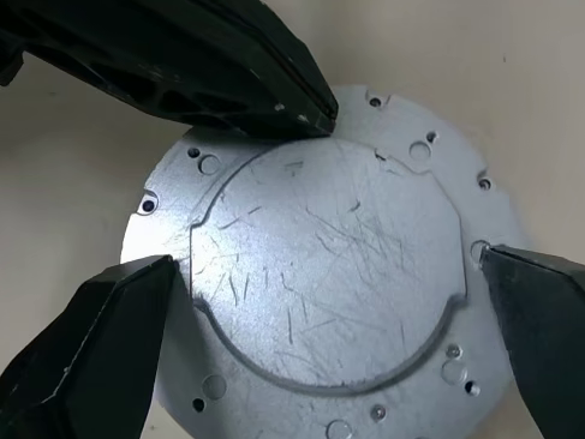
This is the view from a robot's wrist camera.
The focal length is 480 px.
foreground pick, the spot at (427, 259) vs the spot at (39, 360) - The spot at (39, 360).
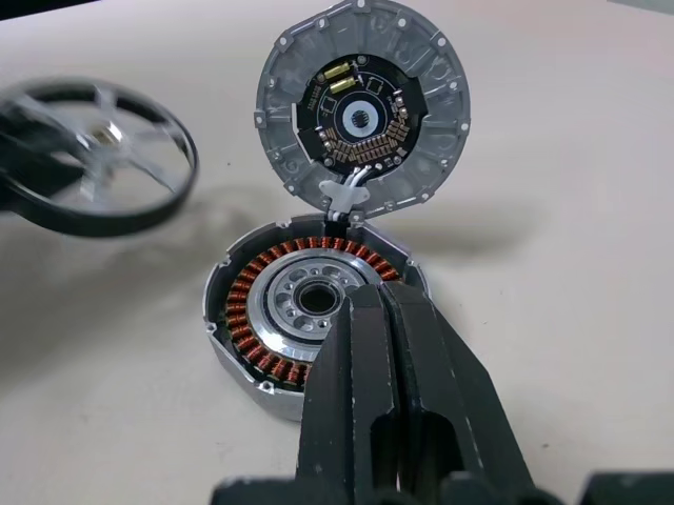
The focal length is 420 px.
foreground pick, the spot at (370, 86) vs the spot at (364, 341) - The spot at (364, 341).
